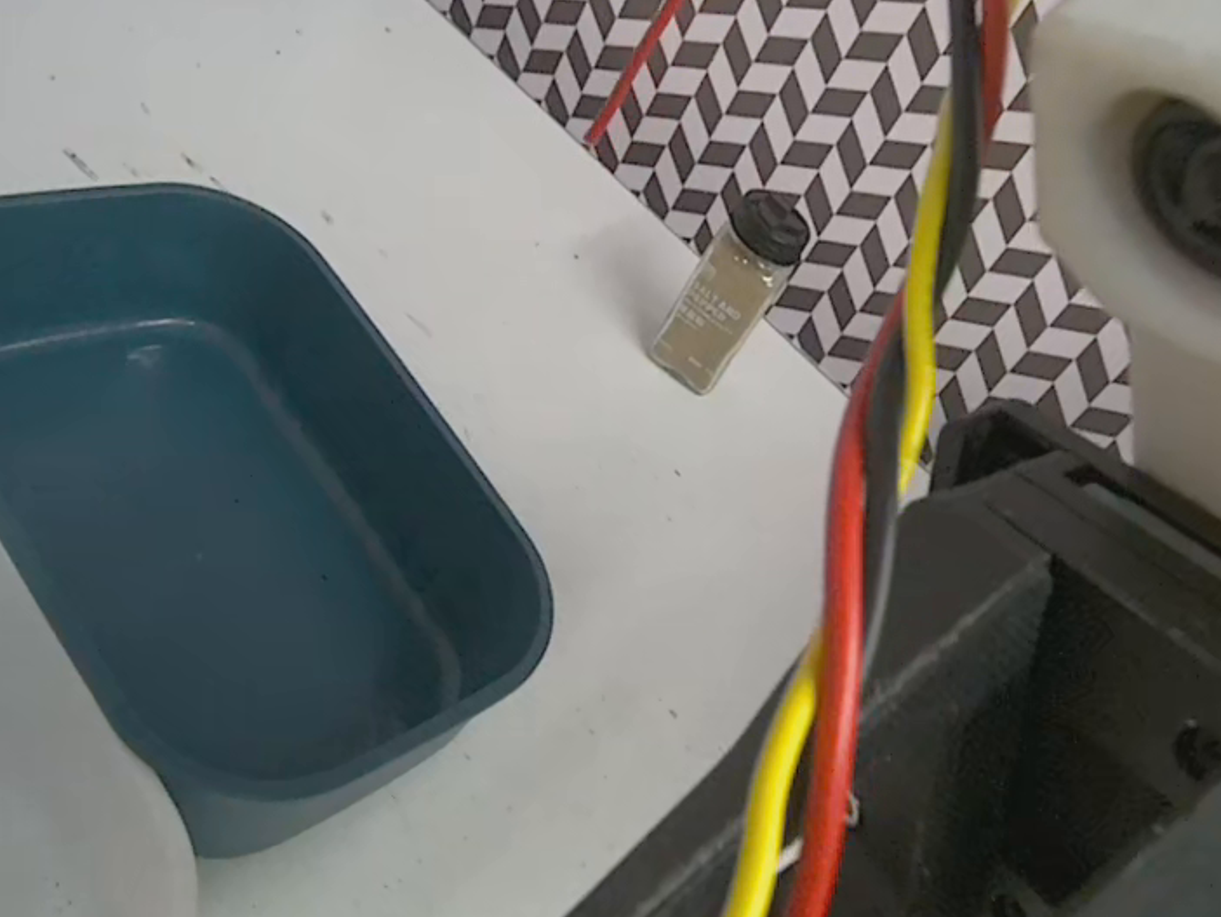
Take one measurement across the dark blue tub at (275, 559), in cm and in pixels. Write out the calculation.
Actual size ≈ 27.2 cm
Edges: (30, 196), (409, 765)
Size in pixels = √((409 − 30)² + (765 − 196)²) = 684 px
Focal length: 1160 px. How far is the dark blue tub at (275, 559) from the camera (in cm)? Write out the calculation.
Depth = focal length × actual size / size in pixels = 1160 × 27.2 / 684 = 46.1 cm
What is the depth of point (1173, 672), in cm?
14.5
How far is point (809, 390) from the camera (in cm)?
79.1
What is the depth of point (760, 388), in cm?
76.6
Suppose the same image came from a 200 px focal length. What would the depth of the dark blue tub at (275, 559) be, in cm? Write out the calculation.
Depth = focal length × actual size / size in pixels = 200 × 27.2 / 684 = 8.0 cm
